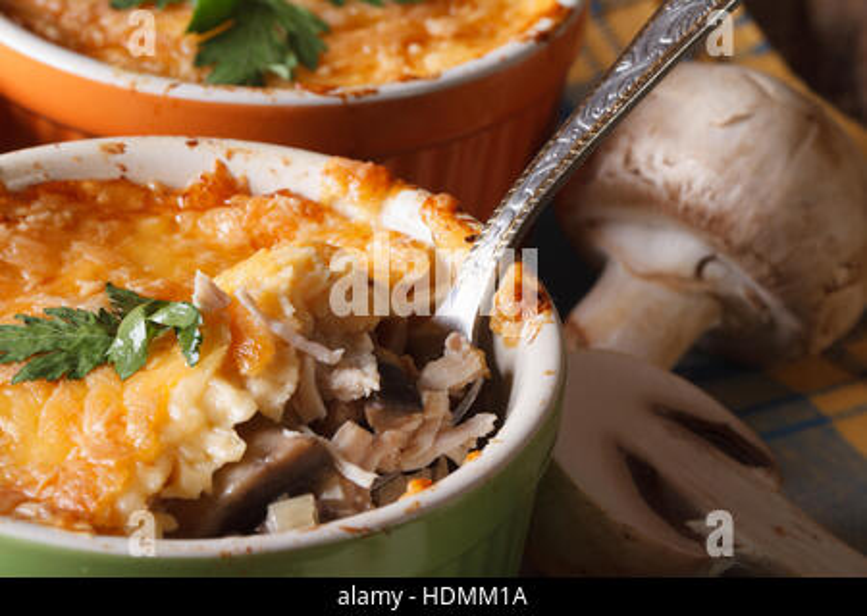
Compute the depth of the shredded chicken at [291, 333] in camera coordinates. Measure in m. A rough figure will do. About 0.26 m from the camera.
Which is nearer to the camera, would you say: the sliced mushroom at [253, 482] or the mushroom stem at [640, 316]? Should be the sliced mushroom.
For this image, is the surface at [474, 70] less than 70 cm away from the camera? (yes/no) yes
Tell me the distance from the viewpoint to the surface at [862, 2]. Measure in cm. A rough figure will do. I'd say 47 cm.
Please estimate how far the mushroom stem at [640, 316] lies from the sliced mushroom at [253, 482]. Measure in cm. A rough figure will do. I'd say 13 cm.
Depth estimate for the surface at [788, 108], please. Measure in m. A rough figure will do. The surface at [788, 108] sits about 0.36 m away.
